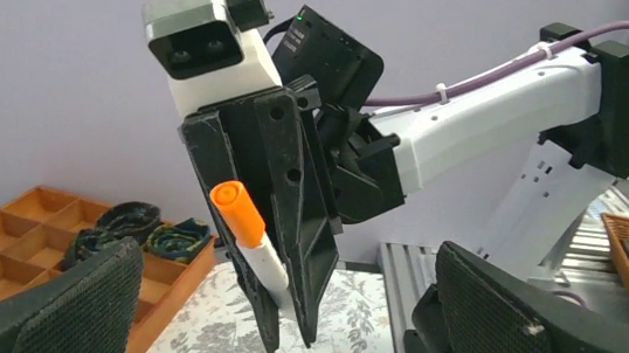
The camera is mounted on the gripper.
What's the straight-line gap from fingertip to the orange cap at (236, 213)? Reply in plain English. My estimate: 4.0 cm.
